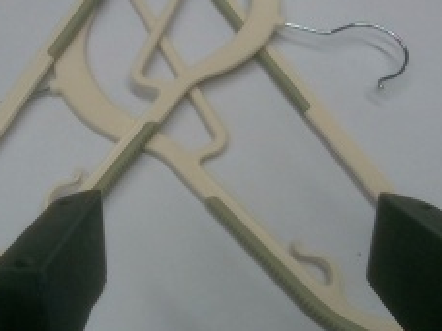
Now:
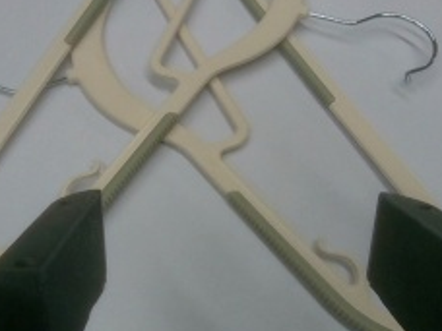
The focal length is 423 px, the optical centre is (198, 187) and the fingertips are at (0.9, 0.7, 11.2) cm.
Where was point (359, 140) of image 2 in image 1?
[334, 146]
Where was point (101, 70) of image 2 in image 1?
[84, 81]
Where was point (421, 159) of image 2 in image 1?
[395, 164]
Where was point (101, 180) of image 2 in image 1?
[83, 188]
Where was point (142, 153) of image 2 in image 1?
[124, 161]
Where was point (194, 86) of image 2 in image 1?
[175, 95]
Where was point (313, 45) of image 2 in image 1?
[289, 54]
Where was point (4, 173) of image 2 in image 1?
out of view
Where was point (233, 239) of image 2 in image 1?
[212, 243]
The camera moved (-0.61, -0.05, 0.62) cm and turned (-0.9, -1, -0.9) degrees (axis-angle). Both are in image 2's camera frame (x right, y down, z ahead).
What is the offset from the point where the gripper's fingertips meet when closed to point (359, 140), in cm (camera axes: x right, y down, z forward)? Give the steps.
Same point in image 1: (334, 146)
Lens distortion: small
Corrected for the turn = (334, 146) rotated by (0.9, 1, 0.9) degrees = (343, 141)
Disparity in x = 343 - 359 = -16 px
Pixels from centre = 343 - 198 = 145 px
Depth = (focal length * move right - pixels from centre * move ahead) / disparity = (423 * (-0.61) - 145 * 0.62) / (-16) = (-258.03 - 89.9) / (-16) = -347.93 / (-16) = 21.7 cm
Right of the camera = (x - centre x) * depth / focal length = (359 - 198) * 21.7 / 423 = 8.3 cm
Down from the camera = (y - centre y) * depth / focal length = (140 - 187) * 21.7 / 423 = -2.4 cm
Offset = (right, down, depth) - fingertips = (8.3, -2.4, 21.7) - (0.9, 0.7, 11.2) = (7.4, -3.1, 10.5) cm
Would closing now pinch that exact spot? no
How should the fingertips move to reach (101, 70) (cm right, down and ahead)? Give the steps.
Same point in image 1: (84, 81)
Lens distortion: small
Corrected for the turn = (84, 81) rotated by (0.9, 1, 0.9) degrees = (93, 73)
Disparity in x = 93 - 101 = -8 px, too small to triangulate
Estimated depth ≈ 23.5 cm
Right of the camera = (x - centre x) * depth / focal length = (101 - 198) * 23.5 / 423 = -5.4 cm
Down from the camera = (y - centre y) * depth / focal length = (70 - 187) * 23.5 / 423 = -6.5 cm
Offset = (right, down, depth) - fingertips = (-5.4, -6.5, 23.5) - (0.9, 0.7, 11.2) = (-6.3, -7.2, 12.3) cm
Would closing now pinch that exact spot? no
